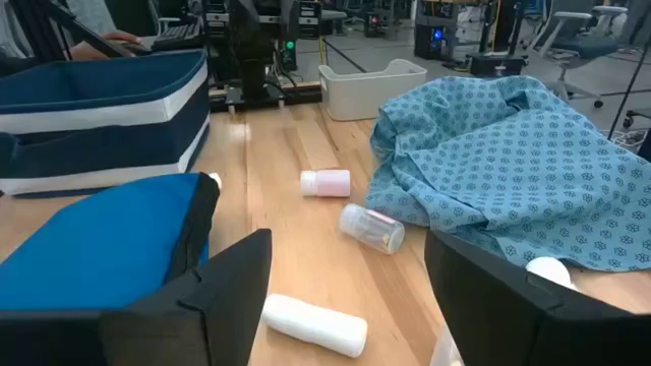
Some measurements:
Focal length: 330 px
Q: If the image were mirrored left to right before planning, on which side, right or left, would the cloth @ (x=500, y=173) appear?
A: left
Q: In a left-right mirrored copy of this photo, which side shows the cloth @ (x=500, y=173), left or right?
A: left
